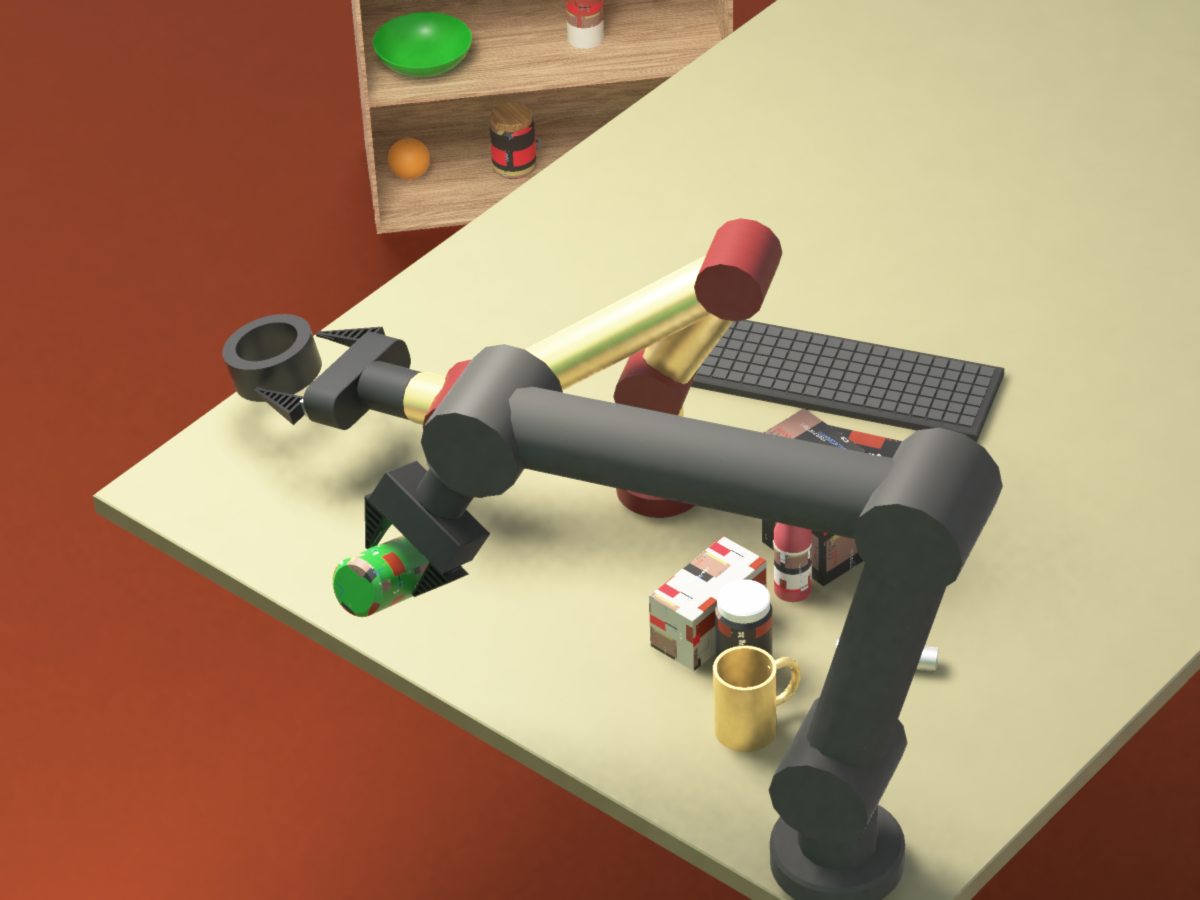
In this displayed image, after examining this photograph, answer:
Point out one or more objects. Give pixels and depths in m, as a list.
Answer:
- box (697, 601): 3.874 m

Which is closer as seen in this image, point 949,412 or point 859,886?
point 859,886

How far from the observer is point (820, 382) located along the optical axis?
424.3cm

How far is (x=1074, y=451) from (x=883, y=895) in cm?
74.3

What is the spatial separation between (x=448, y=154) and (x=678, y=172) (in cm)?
150.8

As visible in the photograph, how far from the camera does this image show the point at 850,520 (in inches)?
130.60

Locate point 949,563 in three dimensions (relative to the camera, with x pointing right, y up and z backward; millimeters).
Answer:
(321, -104, -3264)

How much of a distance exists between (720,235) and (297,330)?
0.58 metres

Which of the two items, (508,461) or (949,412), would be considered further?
(949,412)

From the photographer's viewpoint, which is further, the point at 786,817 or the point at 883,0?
the point at 883,0

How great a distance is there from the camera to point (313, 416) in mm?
4078

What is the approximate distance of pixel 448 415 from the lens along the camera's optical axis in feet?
11.50

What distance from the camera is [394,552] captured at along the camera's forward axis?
3654 mm

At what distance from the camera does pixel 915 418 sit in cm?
419.2

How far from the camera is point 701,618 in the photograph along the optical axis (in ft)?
12.68

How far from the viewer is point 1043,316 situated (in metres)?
4.35

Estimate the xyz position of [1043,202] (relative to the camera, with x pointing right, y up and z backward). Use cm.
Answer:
(56.5, 31.5, -452.6)

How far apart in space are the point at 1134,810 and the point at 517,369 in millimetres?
1646
